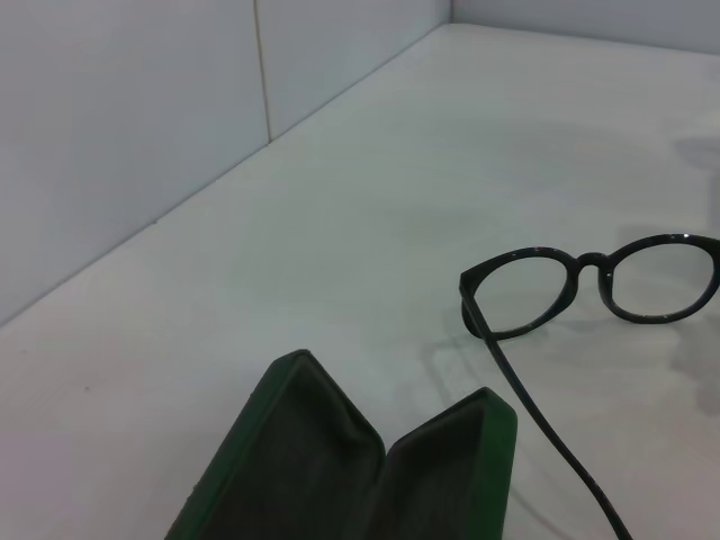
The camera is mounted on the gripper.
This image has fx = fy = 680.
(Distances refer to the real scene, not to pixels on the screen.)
> Estimate the distance that separates the spot at (296,336) and the spot at (65,192). Roughly is fine. Say it as you would aloud.
Sixteen centimetres.
> Of the spot at (613,82) and the spot at (296,336), which lies nearer to the camera?
The spot at (296,336).
> How far back from the lens is the spot at (443,353)? Roughly is fine. Say it as you would aloud.
Thirty-six centimetres.
> Calculate the distance from the spot at (443,353) to the spot at (613,82). Roughly is fine. Say it as you would aloud.
Forty-three centimetres.
> If I'm looking through this camera, how far away is the spot at (717,335)? Roughly is fine. Say it as you would aloud.
Thirty-six centimetres.
> Which is farther from the spot the photo was taken from, the spot at (470,33) or the spot at (154,39)?
The spot at (470,33).
> How far would I have to move to get from the spot at (470,33) to the spot at (154,39) in a straight line? Roughly is fine. Say it as you would aloud.
Forty-seven centimetres.
